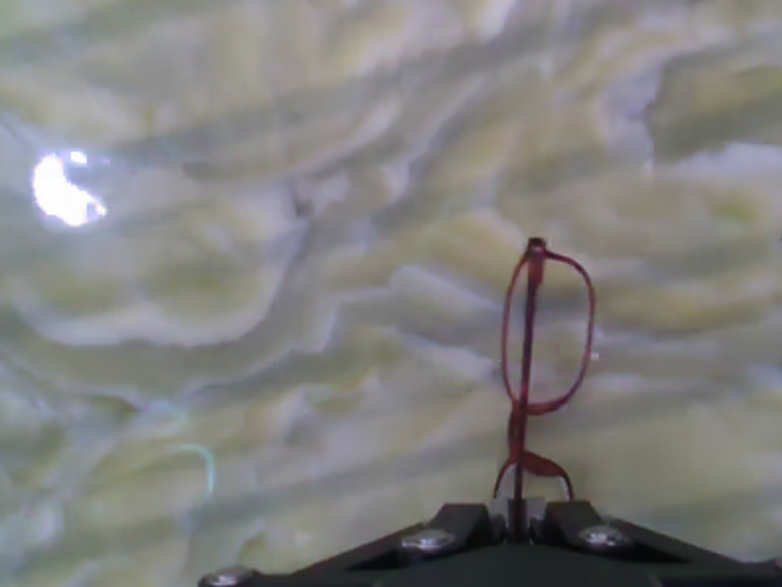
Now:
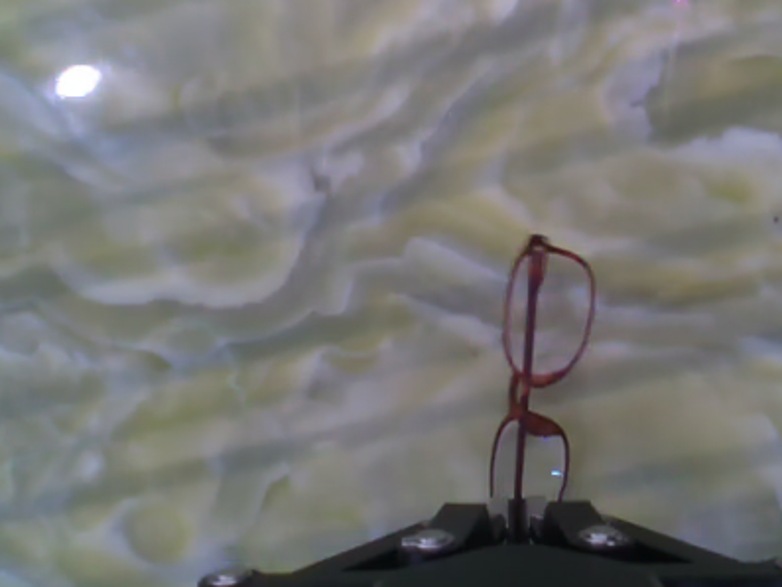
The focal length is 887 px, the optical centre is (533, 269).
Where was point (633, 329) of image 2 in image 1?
[636, 360]
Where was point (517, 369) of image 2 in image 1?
[515, 399]
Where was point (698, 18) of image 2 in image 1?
[695, 29]
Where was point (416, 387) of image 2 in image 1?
[404, 429]
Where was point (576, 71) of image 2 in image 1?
[570, 87]
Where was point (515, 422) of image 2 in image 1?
[513, 465]
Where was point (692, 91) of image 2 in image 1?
[691, 105]
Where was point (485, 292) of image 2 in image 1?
[479, 322]
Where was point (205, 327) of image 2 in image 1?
[177, 369]
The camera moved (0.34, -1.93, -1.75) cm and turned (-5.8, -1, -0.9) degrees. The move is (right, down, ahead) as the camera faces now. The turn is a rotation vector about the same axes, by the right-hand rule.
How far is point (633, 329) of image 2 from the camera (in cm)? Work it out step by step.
In image 1: (636, 360)
Lens distortion: small
Without the rotation = (636, 360) rotated by (5.8, 1, 0.9) degrees = (650, 272)
Disparity in y = 272 - 329 = -57 px
Pixels from centre = 272 - 269 = 3 px
Depth = (focal length * move down - pixels from centre * move ahead) / disparity = (887 * (-1.93) - 3 * (-1.75)) / (-57) = (-1711.91 - (-5.25)) / (-57) = -1706.66 / (-57) = 29.9 cm
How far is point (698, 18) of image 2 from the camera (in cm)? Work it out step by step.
In image 1: (695, 29)
Lens distortion: small
Without the rotation = (695, 29) rotated by (5.8, 1, 0.9) degrees = (721, -69)
Disparity in y = -69 - 18 = -87 px
Pixels from centre = -69 - 269 = -338 px
Depth = (focal length * move down - pixels from centre * move ahead) / disparity = (887 * (-1.93) - (-338) * (-1.75)) / (-87) = (-1711.91 - 591.5) / (-87) = -2303.41 / (-87) = 26.5 cm
